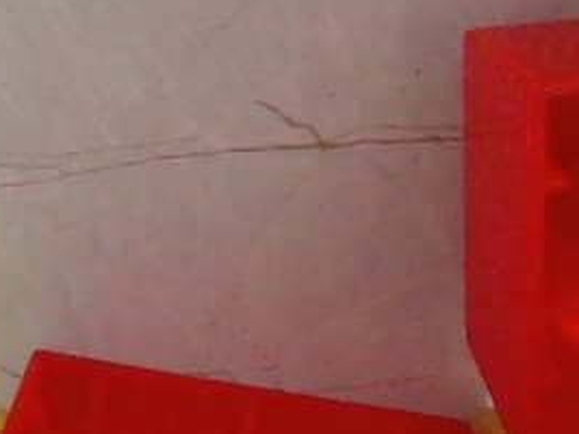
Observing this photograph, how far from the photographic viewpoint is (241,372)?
3.64 inches

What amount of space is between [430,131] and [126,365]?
40 millimetres

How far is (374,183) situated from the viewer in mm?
85

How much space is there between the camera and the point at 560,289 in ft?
0.23

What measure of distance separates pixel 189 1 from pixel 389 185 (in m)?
0.03

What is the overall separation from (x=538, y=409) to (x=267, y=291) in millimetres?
30

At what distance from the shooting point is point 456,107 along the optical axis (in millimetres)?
82

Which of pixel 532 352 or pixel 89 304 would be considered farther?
pixel 89 304

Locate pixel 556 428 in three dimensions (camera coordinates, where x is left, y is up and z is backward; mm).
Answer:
(-21, -16, -69)

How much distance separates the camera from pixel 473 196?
0.08 m

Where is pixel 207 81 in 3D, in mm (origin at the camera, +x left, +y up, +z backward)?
(8, 13, -80)

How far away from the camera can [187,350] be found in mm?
91

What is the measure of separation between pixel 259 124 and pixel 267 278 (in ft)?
0.05

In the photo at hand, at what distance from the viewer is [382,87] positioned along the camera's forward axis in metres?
0.08

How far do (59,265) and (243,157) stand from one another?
0.073 ft

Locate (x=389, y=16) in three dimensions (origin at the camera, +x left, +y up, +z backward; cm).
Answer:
(-0.9, 1.9, -7.8)

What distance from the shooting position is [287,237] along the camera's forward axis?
0.284 feet

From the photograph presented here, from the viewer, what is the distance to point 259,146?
8.2cm
